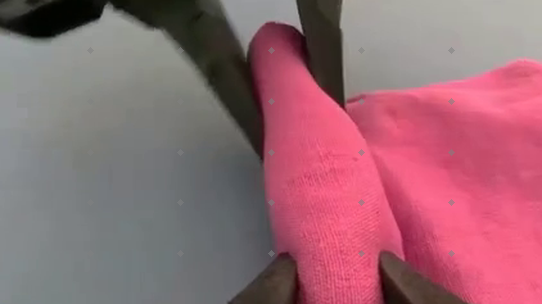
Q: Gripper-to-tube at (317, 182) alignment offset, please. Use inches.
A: 0.2 inches left and 0.9 inches up.
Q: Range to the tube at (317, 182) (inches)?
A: 4.0 inches.
